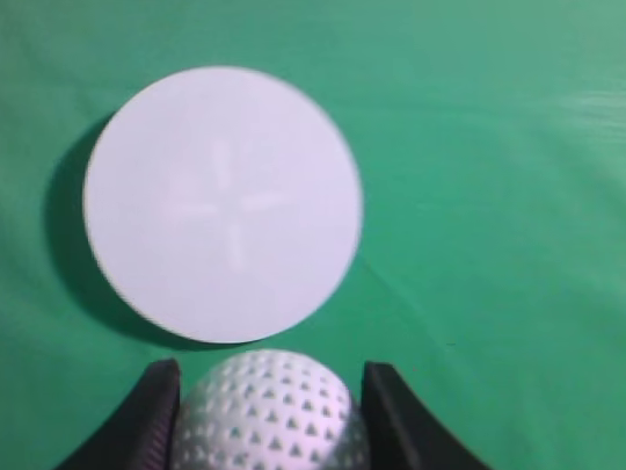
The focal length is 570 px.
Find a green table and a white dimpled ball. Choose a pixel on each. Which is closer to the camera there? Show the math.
Green table: at (519, 232), depth ≈ 26.1 cm
White dimpled ball: at (270, 454), depth ≈ 9.6 cm
Depths: 9.6 < 26.1
Answer: white dimpled ball
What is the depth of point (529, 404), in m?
0.256
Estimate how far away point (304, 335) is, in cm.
25.6
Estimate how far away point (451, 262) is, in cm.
26.0
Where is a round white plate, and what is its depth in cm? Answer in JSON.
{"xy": [224, 203], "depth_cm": 25.2}
